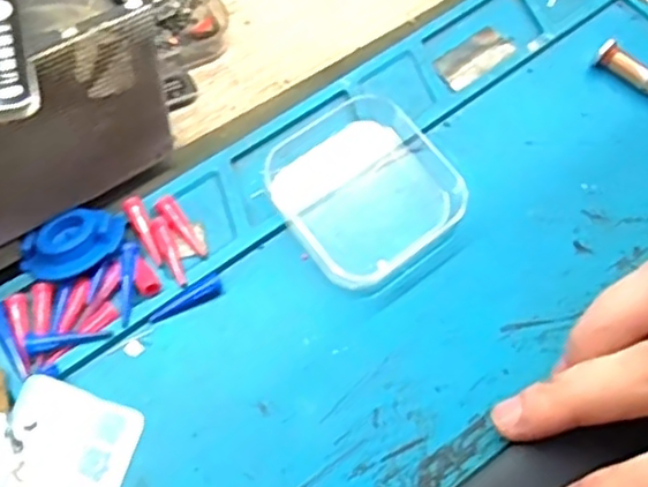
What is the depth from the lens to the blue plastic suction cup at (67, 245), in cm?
26.6
